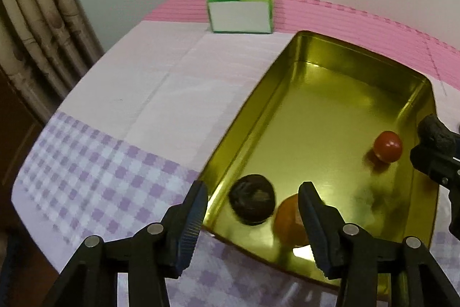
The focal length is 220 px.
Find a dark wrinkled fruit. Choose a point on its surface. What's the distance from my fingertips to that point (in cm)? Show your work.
Where the fingertips would meet: at (251, 185), depth ≈ 13.1 cm
Dark wrinkled fruit: at (251, 195), depth ≈ 15.9 cm
Forward = object depth - fingertip depth = 15.9 - 13.1 = 2.8 cm
Right of the fingertips ≈ 0.0 cm
Down from the fingertips ≈ 1.5 cm
Total distance = √(forward² + right² + down²) = √(2.8² + 0.0² + 1.5²) = 3.2 cm
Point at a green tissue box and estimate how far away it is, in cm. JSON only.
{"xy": [239, 5], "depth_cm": 28.8}
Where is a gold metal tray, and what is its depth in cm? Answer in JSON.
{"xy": [311, 120], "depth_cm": 22.6}
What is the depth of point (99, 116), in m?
0.244
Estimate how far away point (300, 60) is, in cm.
27.2
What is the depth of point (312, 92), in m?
0.248
